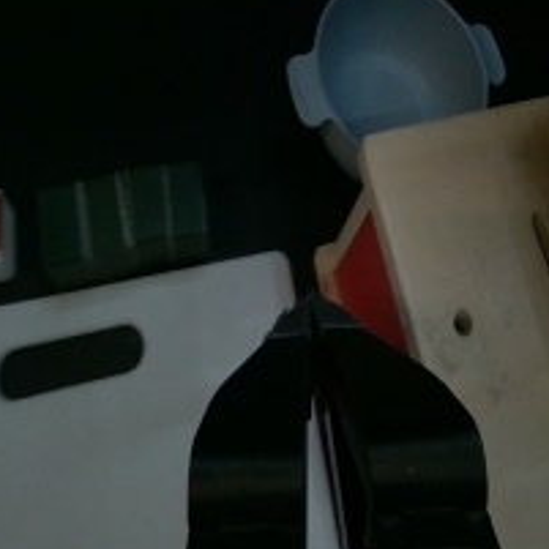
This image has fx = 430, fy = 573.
From this vantage point, how far off is the smooth white cutting board at pixel <132, 386>? Tell me briefly.
=> Around 0.25 metres.
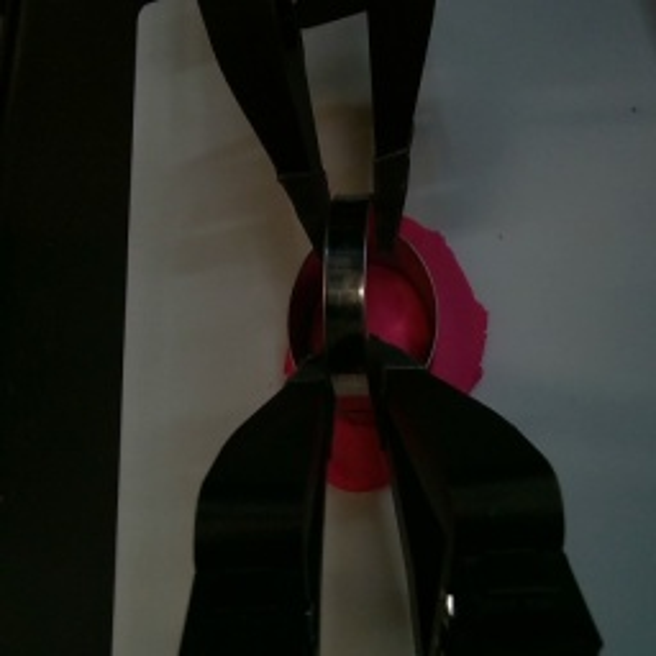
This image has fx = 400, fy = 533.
From this vantage point, how far off is pixel <354, 636>? Tell me briefly.
=> Around 0.15 metres.
